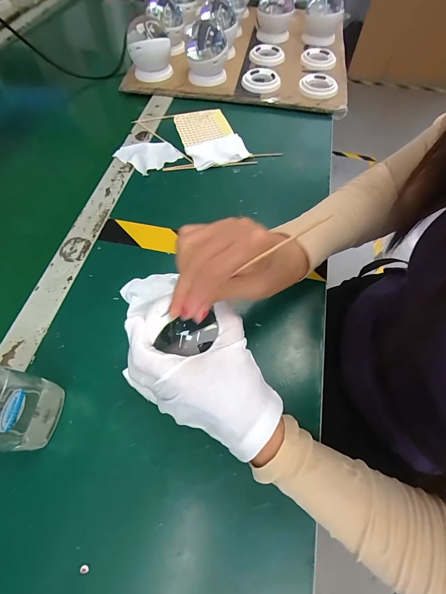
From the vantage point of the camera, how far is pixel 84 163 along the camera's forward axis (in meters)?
1.19

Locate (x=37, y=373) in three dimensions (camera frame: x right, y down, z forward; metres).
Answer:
(-0.189, 0.079, 0.289)

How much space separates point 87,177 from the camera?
1.24 metres

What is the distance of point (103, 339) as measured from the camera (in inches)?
12.05

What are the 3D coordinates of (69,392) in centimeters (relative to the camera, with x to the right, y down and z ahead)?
(-15.1, 9.4, 27.9)

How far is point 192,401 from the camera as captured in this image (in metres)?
0.21

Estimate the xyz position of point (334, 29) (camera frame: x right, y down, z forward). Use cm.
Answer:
(24.9, -59.8, 63.6)

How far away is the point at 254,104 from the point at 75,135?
2.947 ft

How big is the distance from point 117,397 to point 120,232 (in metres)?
0.21

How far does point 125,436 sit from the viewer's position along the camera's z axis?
264 millimetres

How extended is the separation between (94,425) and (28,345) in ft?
0.39

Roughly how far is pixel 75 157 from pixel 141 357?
1.24m

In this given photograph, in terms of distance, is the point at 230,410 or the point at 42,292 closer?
the point at 230,410

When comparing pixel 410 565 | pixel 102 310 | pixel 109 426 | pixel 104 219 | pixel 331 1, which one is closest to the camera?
pixel 410 565

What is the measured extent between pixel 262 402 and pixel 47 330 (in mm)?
245

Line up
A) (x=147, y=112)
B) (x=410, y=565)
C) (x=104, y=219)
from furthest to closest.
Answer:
(x=147, y=112)
(x=104, y=219)
(x=410, y=565)

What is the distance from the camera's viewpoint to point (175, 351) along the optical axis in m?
0.24

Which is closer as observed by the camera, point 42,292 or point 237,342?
point 237,342

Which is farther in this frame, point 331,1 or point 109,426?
point 331,1

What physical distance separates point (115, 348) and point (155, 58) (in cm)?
56.5

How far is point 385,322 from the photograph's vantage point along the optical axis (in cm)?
37.7

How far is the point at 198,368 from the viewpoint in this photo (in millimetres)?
218

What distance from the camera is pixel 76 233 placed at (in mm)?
378
